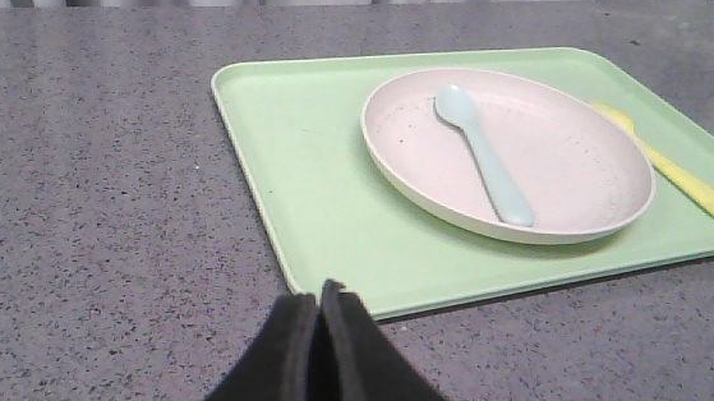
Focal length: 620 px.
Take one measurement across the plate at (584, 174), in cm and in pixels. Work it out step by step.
Real size ~ 19.2 cm
Opposite edges: (363, 114), (650, 200)
Size in the image = sqrt((650 - 363)**2 + (200 - 114)**2) = 300 px
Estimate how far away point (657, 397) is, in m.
0.315
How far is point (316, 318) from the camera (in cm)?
11.1
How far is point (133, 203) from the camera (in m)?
0.379
